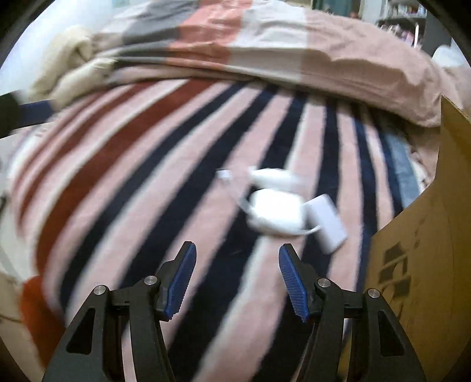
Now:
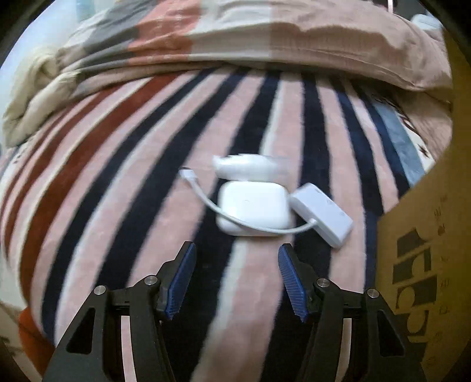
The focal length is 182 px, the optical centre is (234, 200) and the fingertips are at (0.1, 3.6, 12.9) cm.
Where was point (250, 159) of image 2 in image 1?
[276, 173]
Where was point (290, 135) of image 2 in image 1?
[310, 156]
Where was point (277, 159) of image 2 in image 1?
[298, 176]
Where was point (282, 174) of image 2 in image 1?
[301, 188]
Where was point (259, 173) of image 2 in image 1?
[283, 185]
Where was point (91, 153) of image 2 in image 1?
[129, 142]
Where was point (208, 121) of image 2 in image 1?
[243, 134]
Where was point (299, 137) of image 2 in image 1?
[317, 159]
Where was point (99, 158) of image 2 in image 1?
[139, 148]
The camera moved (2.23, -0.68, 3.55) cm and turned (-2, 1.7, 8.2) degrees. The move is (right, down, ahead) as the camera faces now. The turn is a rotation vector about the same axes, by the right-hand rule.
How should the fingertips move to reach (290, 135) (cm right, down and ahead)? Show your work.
Match in image 1: (310, 156)
Lens distortion: small
With the camera's turn undone = (310, 156) rotated by (2, -1.7, -8.2) degrees = (297, 140)
Disparity in x = 297 - 290 = 7 px, too small to triangulate
Depth by eye ≈ 18.4 cm
Right of the camera ≈ 6.1 cm
Down from the camera ≈ -7.2 cm
Offset = (right, down, depth) - fingertips = (6.1, -7.2, 18.4) - (0.1, 3.6, 12.9) = (6.0, -10.8, 5.5) cm
Between the fingers? no
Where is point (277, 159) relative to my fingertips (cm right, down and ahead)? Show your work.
Match in image 1: (298, 176)
Lens distortion: too large to triangulate
Depth by eye ≈ 14.6 cm
Right of the camera = (x - centre x) · depth / focal length = (277 - 234) · 14.6 / 182 = 3.4 cm
Down from the camera = (y - centre y) · depth / focal length = (159 - 200) · 14.6 / 182 = -3.3 cm
Offset = (right, down, depth) - fingertips = (3.4, -3.3, 14.6) - (0.1, 3.6, 12.9) = (3.3, -6.9, 1.7) cm
Between the fingers? no
